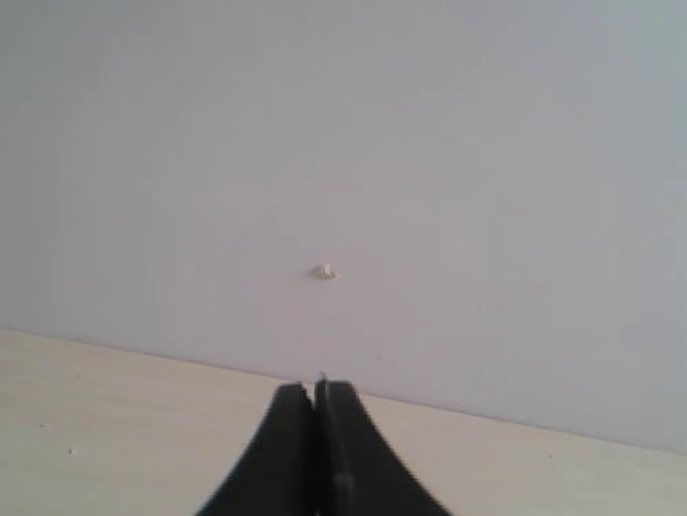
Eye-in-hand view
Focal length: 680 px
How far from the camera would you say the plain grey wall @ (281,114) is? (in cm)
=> 58.9 cm
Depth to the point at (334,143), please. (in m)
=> 0.604 m
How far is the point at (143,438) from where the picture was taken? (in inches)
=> 20.9 in
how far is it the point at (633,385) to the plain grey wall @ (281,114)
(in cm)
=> 45.8 cm
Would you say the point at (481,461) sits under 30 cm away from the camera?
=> No
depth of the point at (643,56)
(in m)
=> 0.603 m
